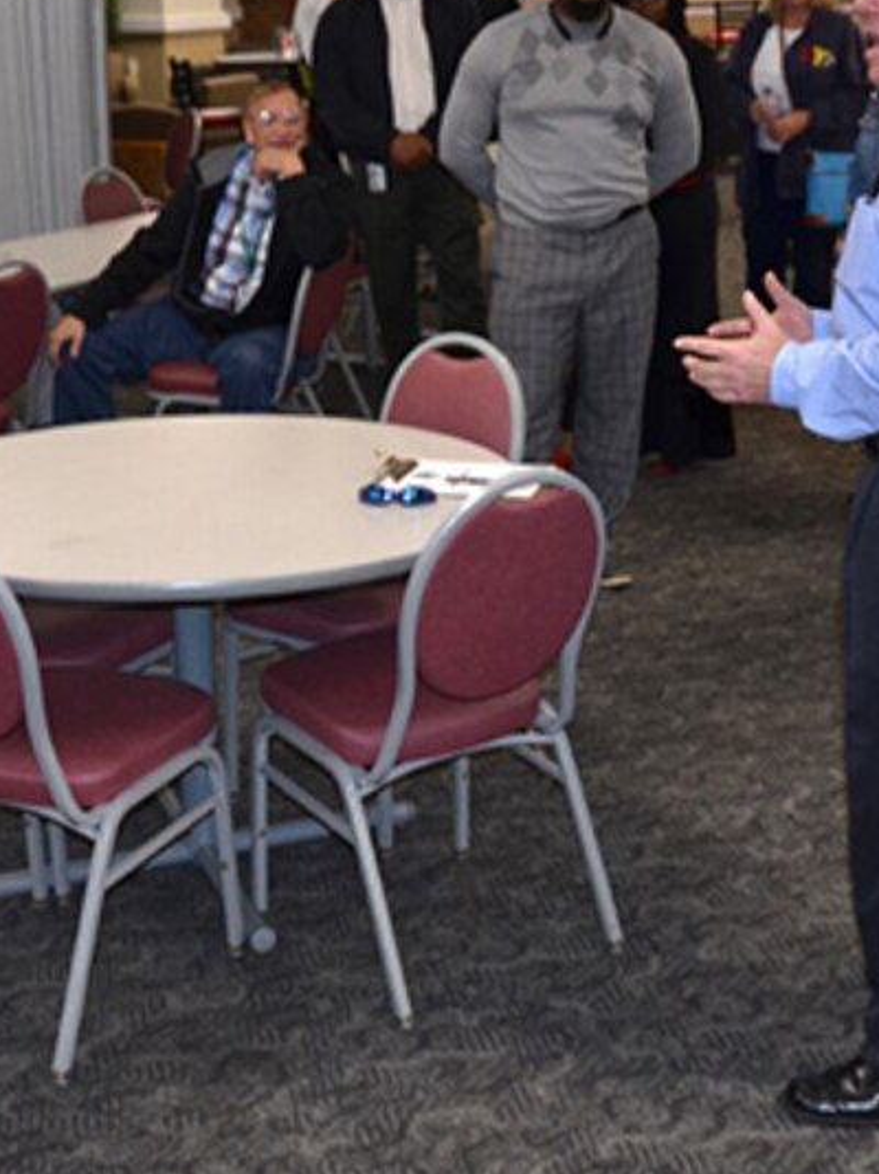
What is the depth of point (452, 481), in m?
3.984
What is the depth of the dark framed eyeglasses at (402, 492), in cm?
385.2
